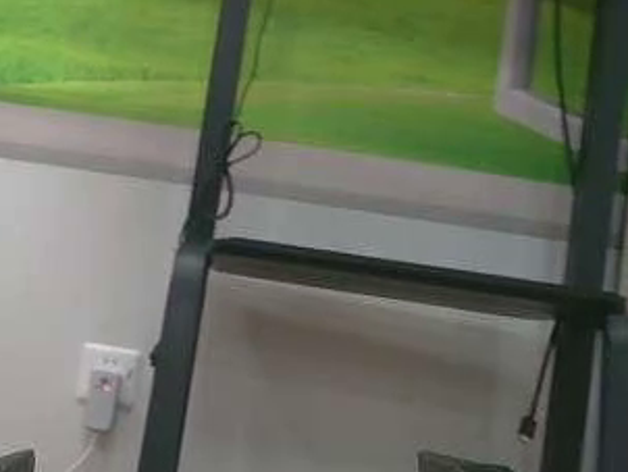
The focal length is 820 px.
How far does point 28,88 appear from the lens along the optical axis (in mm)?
1200

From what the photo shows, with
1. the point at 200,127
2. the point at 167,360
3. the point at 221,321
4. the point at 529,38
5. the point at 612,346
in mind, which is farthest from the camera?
the point at 529,38

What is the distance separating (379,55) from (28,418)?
0.763 metres

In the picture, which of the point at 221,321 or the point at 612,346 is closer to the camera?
the point at 612,346

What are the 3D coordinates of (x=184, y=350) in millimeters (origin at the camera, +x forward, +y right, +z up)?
(932, -152, -134)

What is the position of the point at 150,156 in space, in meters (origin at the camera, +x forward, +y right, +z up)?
(1.215, -0.247, 0.119)

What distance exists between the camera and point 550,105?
4.317 ft

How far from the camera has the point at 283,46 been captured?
1.264 m

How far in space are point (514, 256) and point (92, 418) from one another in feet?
2.204

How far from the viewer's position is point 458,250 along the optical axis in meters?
1.269

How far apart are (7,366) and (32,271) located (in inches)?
5.80

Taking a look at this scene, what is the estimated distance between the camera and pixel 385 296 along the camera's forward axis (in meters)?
1.144

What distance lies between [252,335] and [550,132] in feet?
1.799

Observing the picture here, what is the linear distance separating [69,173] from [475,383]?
0.682m

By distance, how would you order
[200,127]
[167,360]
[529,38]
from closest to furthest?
[167,360], [200,127], [529,38]

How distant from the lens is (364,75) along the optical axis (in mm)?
1277

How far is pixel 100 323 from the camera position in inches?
46.30

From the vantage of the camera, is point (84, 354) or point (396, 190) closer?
point (84, 354)

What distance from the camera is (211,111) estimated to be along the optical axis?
1107mm

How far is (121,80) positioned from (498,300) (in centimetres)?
63.5

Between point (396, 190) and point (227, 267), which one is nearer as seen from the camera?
point (227, 267)

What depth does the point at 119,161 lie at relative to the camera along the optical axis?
3.962 feet

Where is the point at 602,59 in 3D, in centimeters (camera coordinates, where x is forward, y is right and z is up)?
(119.2, 38.5, 23.9)
